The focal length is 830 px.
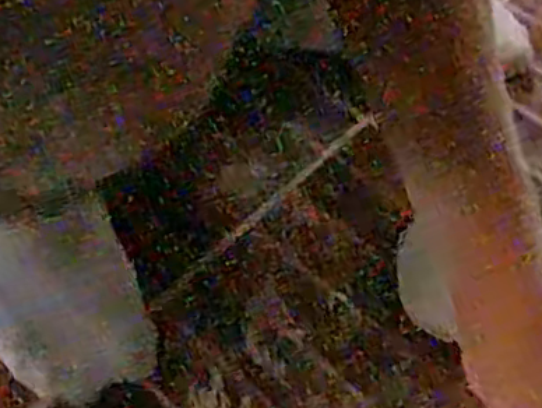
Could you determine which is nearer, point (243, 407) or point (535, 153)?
point (243, 407)

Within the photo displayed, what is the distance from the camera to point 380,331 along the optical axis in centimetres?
47.3

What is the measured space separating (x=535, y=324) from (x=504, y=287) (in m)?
0.028

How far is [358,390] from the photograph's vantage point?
18.09 inches

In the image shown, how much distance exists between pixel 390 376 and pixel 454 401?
37 mm

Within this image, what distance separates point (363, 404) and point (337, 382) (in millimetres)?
19

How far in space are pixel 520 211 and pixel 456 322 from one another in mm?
88

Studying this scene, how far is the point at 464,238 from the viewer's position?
1.646ft

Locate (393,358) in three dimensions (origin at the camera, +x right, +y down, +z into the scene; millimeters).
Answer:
(69, 87, 466)

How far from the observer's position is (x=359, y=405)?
1.495ft

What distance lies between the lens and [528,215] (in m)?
0.516

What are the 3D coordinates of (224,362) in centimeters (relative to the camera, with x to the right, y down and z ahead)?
(-2.7, 9.0, 46.6)

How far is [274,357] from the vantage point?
469 millimetres

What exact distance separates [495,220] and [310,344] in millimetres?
140

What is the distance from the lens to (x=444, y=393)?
0.457m

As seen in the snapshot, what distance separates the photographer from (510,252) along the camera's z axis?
1.650 feet

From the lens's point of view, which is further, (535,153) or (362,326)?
(535,153)

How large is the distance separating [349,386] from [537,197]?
17.4cm

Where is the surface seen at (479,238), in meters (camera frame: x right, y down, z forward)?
(0.126, 0.021, 0.504)

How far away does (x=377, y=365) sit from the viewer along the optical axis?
46.5 cm
